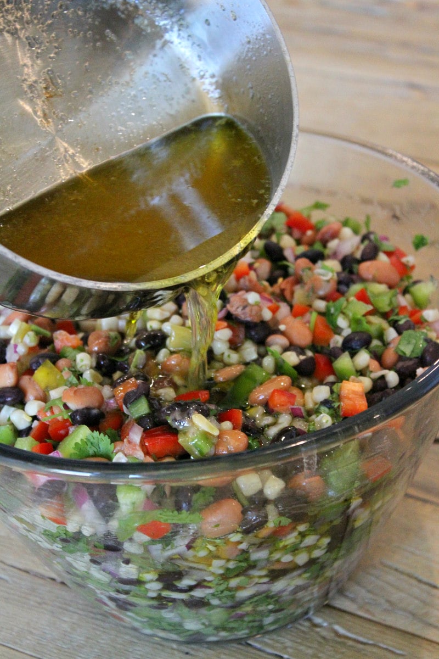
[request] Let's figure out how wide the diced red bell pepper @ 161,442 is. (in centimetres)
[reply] Probably around 1.1cm.
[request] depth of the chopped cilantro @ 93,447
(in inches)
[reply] Depth: 13.3in.
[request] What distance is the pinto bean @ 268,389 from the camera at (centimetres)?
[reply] Close to 37.2cm.
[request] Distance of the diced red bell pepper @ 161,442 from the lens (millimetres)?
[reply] Close to 339mm.
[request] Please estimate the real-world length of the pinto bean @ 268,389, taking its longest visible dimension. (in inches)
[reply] It's 0.6in long.
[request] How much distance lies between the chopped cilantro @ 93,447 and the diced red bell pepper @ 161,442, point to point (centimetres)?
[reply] 2.1cm
